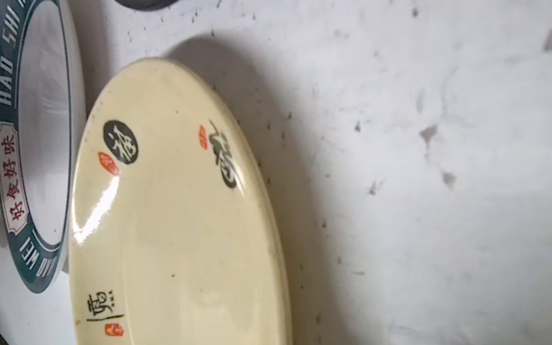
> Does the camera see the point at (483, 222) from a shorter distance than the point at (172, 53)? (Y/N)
Y
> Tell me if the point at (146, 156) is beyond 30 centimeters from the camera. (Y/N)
N
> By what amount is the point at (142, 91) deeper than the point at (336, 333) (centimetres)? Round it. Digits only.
5
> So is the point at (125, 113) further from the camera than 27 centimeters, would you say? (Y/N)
N
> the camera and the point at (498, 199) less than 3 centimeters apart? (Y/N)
N
